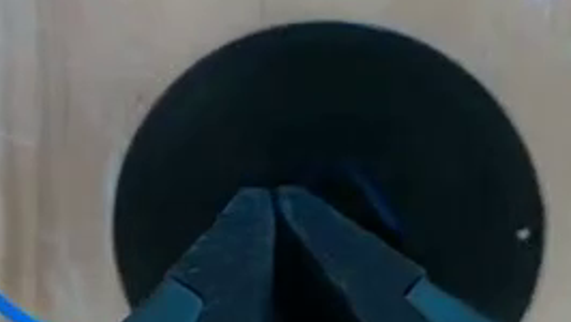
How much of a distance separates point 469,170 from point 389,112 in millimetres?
19

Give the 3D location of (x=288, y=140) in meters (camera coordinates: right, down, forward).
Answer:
(0.000, -0.004, 0.138)

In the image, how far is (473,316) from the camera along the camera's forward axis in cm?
7.0

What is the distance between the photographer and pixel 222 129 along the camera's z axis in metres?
0.138

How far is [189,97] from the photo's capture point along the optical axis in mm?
139

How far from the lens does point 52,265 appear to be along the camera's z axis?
0.149 meters

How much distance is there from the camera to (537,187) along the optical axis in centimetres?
14.8

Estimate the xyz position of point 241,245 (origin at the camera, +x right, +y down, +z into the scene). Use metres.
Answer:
(-0.006, 0.010, 0.083)

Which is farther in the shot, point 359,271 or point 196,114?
point 196,114

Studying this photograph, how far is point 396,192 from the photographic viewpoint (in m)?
0.141

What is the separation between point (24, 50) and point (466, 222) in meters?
0.097

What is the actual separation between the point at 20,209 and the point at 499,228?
99mm

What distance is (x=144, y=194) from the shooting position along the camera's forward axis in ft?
0.463

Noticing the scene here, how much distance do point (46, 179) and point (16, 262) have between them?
0.067ft

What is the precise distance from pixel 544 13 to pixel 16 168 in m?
0.113

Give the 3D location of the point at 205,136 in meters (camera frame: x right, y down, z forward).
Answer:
(-0.016, -0.005, 0.138)

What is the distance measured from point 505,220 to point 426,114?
0.085 feet

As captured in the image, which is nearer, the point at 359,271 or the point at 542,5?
the point at 359,271

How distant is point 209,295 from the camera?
0.230ft

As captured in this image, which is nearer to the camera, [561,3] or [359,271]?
[359,271]

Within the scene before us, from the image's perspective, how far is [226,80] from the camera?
138mm
